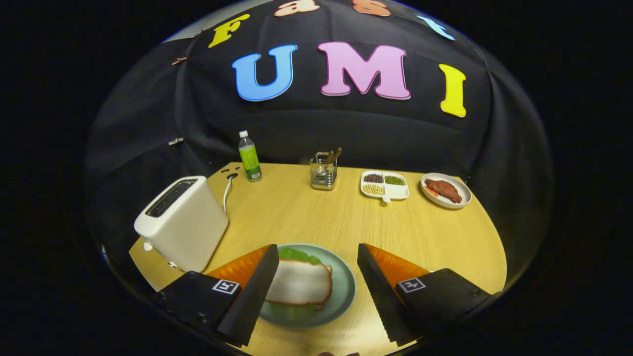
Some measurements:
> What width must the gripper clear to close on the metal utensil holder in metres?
0.085 metres
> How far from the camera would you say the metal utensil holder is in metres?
0.507 metres
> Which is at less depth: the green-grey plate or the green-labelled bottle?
the green-grey plate
